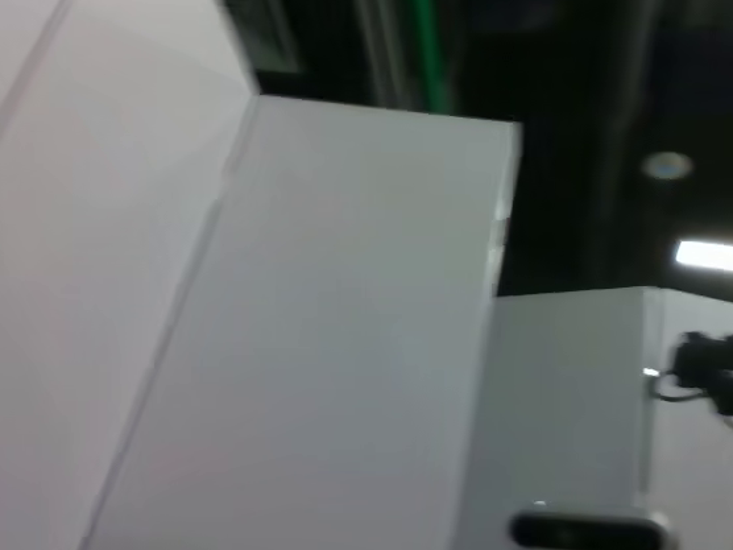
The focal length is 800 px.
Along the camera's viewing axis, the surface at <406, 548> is 86.4 centimetres out.
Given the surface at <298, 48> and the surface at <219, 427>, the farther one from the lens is the surface at <298, 48>.
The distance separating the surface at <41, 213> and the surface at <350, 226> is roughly 41.3 centimetres.
